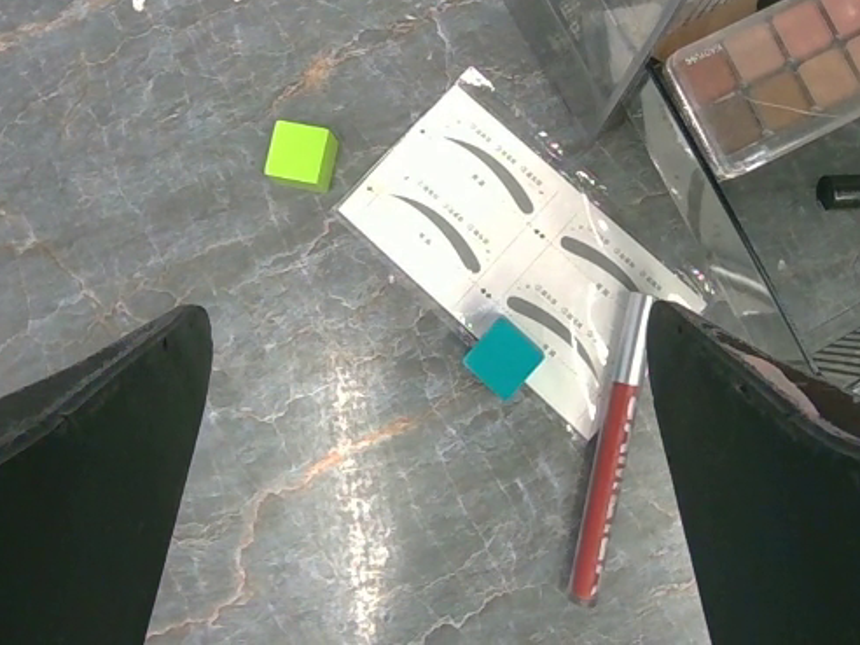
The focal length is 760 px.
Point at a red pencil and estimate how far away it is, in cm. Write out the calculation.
Location: (605, 462)
Edge pixels: (580, 601), (641, 294)
Span in the image = sqrt((641 - 580)**2 + (601 - 294)**2) = 313 px
Actual span ~ 13.0 cm
Distance = focal length * actual span / span in the image = 760 * 13.0 / 313 = 31.6 cm
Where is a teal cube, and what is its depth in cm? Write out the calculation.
Location: (504, 355)
Edge pixels: (482, 383), (524, 334)
Span in the image = sqrt((524 - 482)**2 + (383 - 334)**2) = 65 px
Actual span ~ 2.6 cm
Distance = focal length * actual span / span in the image = 760 * 2.6 / 65 = 30.4 cm
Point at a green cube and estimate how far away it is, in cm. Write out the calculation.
Location: (298, 151)
Edge pixels: (269, 148), (336, 163)
Span in the image = sqrt((336 - 269)**2 + (163 - 148)**2) = 69 px
Actual span ~ 2.9 cm
Distance = focal length * actual span / span in the image = 760 * 2.9 / 69 = 31.9 cm
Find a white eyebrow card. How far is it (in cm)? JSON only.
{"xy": [469, 182], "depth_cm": 34.7}
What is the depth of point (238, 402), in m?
0.337
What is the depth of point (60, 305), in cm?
34.6
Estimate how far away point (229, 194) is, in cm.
35.1
